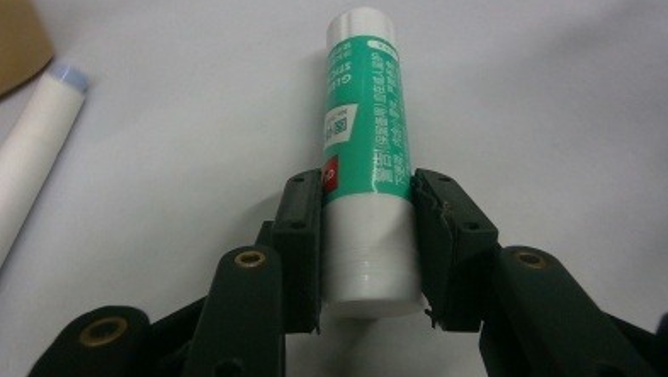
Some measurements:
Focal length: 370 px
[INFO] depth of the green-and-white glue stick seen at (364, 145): 0.087 m.
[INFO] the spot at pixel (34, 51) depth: 0.122 m.
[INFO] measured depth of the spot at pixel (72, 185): 0.112 m.
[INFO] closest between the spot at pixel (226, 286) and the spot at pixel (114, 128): The spot at pixel (226, 286).
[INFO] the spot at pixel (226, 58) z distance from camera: 0.141 m.
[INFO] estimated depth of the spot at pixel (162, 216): 0.111 m.
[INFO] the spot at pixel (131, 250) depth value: 0.105 m.
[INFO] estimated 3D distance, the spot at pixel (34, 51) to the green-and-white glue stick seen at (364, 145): 0.118 m.
